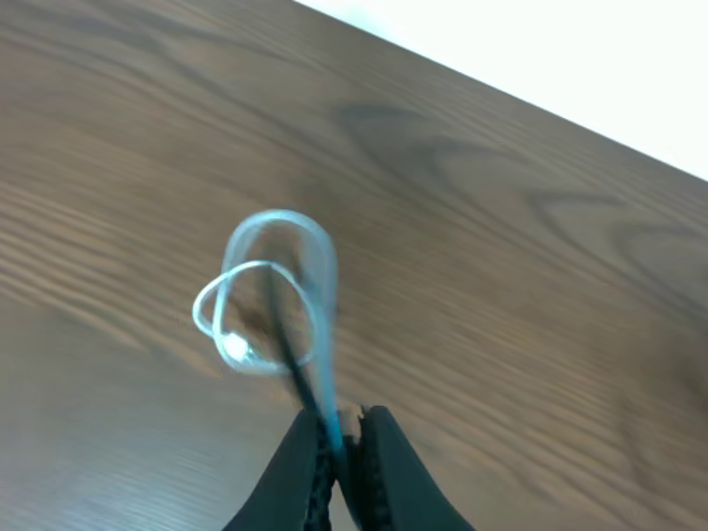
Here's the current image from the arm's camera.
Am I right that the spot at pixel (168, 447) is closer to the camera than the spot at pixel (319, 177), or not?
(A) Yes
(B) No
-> A
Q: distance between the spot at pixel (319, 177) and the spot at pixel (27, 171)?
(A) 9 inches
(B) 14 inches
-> A
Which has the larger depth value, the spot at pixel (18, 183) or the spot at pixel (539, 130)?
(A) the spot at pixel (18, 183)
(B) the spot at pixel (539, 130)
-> B
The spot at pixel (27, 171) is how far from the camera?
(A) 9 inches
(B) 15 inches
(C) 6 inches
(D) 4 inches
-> B
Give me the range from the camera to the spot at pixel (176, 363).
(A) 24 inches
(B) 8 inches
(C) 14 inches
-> C
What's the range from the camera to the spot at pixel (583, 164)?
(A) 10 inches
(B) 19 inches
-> B
